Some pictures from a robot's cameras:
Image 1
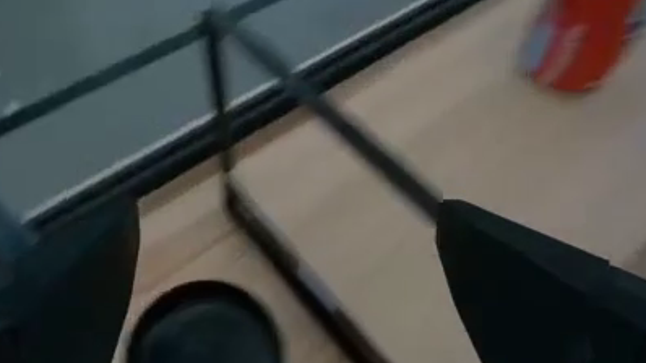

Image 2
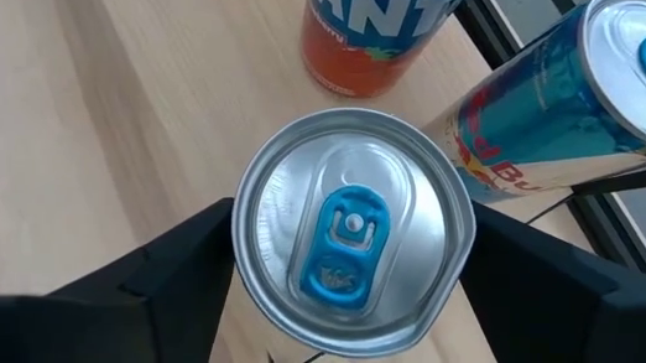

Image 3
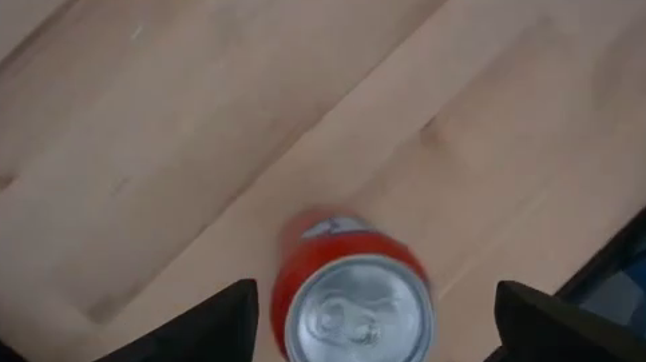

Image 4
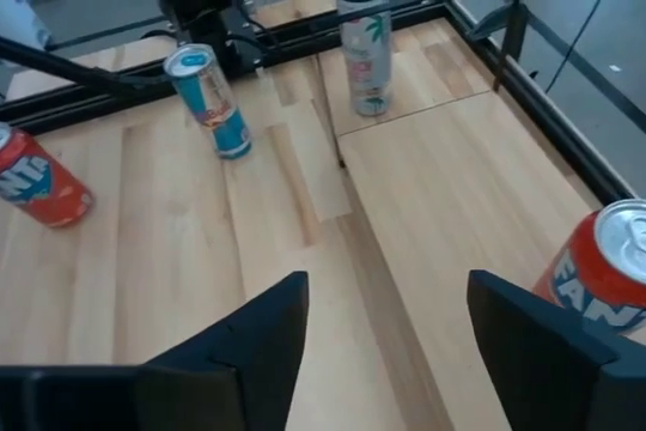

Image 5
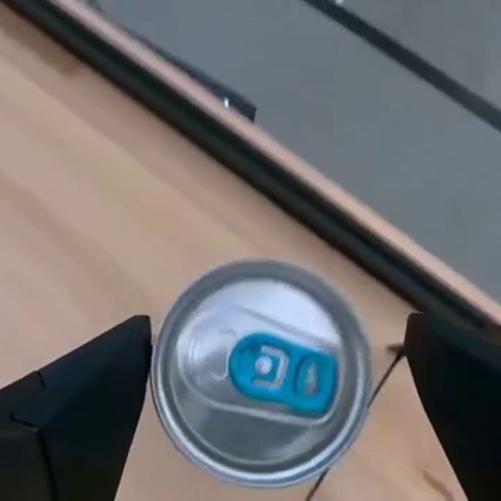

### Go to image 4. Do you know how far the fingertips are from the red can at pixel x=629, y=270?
It measures 160 mm.

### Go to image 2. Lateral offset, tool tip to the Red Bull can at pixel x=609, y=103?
Roughly 70 mm to the right for the Red Bull can at pixel x=609, y=103.

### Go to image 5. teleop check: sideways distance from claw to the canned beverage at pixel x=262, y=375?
I'd say 6 mm to the left.

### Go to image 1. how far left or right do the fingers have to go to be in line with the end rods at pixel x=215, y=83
31 mm to the left or so.

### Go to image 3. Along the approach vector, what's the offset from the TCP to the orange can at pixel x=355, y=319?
Around 41 mm forward.

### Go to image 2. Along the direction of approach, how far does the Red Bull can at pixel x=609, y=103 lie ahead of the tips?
It's 8 mm.

